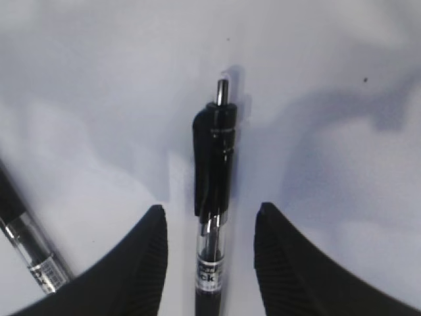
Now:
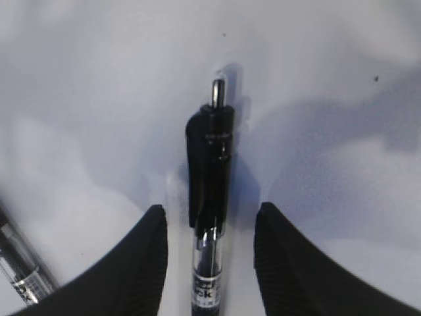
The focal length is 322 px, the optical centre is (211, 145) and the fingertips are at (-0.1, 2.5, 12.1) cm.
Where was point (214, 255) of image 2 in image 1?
[217, 241]
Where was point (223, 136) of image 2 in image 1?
[226, 131]
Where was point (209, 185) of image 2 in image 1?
[213, 175]
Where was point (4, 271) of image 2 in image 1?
[22, 256]
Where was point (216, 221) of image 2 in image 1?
[219, 211]
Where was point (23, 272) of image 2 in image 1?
[39, 257]
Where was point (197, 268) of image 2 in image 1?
[200, 254]
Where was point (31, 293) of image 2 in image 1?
[46, 278]
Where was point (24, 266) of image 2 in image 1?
[40, 252]
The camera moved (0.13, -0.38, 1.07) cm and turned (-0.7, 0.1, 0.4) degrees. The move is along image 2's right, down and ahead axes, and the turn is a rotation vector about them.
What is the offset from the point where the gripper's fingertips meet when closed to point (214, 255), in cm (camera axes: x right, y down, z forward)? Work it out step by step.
Match in image 1: (217, 241)
Lens distortion: small
Corrected for the turn = (217, 241) rotated by (0.7, -0.1, -0.4) degrees = (217, 237)
Parallax in y = 237 - 255 = -18 px
Pixels from centre = 237 - 145 = 92 px
Depth = (focal length × move down - pixels from centre × move ahead) / parallax = (322 × (-0.38) - 92 × 1.07) / (-18) = (-122.36 - 98.44) / (-18) = -220.8 / (-18) = 12.3 cm
Right of the camera = (x - centre x) × depth / focal length = (214 - 211) × 12.3 / 322 = 0.1 cm
Down from the camera = (y - centre y) × depth / focal length = (255 - 145) × 12.3 / 322 = 4.2 cm
Offset = (right, down, depth) - fingertips = (0.1, 4.2, 12.3) - (-0.1, 2.5, 12.1) = (0.2, 1.7, 0.2) cm
Between the fingers? maybe
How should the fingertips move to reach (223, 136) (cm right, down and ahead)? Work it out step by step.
Match in image 1: (226, 131)
Lens distortion: small
Corrected for the turn = (226, 131) rotated by (0.7, -0.1, -0.4) degrees = (225, 127)
Parallax in y = 127 - 136 = -9 px, too small to triangulate
Depth by eye ≈ 10.6 cm
Right of the camera = (x - centre x) × depth / focal length = (223 - 211) × 10.6 / 322 = 0.4 cm
Down from the camera = (y - centre y) × depth / focal length = (136 - 145) × 10.6 / 322 = -0.3 cm
Offset = (right, down, depth) - fingertips = (0.4, -0.3, 10.6) - (-0.1, 2.5, 12.1) = (0.5, -2.8, -1.5) cm
Between the fingers? no
